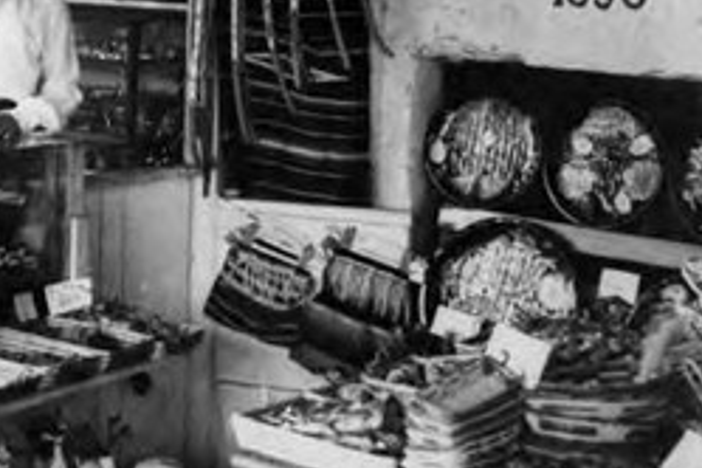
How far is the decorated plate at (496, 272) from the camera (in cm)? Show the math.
Edge pixels: (433, 272), (577, 272)
Physical size ≈ 35.4 cm
Size in the image = 577 - 433 = 144 px
Focal length ≈ 1760 px
Distance = focal length × physical size / size in the image = 1760 × 35.4 / 144 = 432.7 cm
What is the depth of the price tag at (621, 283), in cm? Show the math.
Edge pixels: (598, 280), (639, 289)
Physical size ≈ 9.9 cm
Size in the image = √((639 - 598)² + (289 - 280)²) = 42 px
Distance = focal length × physical size / size in the image = 1760 × 9.9 / 42 = 414.9 cm
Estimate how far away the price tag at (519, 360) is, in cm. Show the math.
Edge pixels: (486, 344), (545, 367)
Physical size ≈ 13.5 cm
Size in the image = √((545 - 486)² + (367 - 344)²) = 63 px
Distance = focal length × physical size / size in the image = 1760 × 13.5 / 63 = 377.1 cm
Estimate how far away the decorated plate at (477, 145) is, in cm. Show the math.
Edge pixels: (426, 153), (541, 153)
Physical size ≈ 28.5 cm
Size in the image = 541 - 426 = 115 px
Distance = focal length × physical size / size in the image = 1760 × 28.5 / 115 = 436.2 cm
